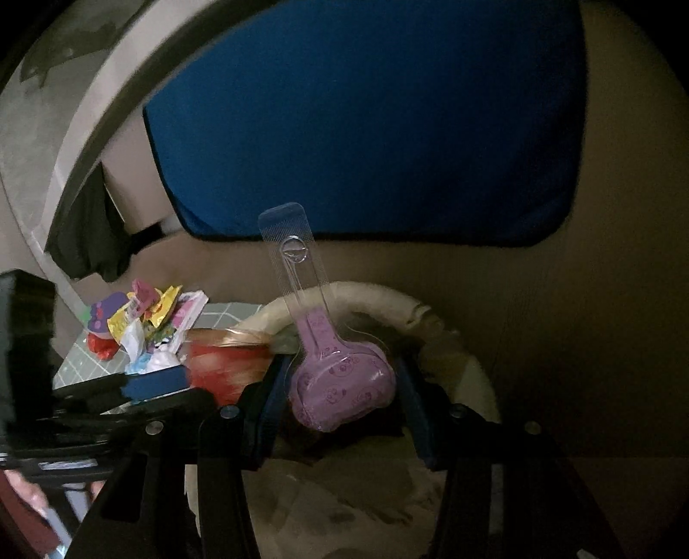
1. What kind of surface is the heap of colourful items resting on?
They are on a grey-green surface marked with a grid of pale lines.
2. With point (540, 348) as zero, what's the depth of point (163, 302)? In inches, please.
Roughly 1.5 inches farther from the camera.
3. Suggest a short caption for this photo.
Gripper holding a pink packaged item
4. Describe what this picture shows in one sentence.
A dark gripper holds a pink item in clear plastic packaging over a pale, round-rimmed container, with a pile of colourful small packets off to the left.
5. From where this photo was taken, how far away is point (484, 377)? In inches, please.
The camera is 5.9 inches from point (484, 377).
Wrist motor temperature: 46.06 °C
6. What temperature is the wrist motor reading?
46.06 °C
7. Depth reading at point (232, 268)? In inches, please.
Approximately 11.4 inches.
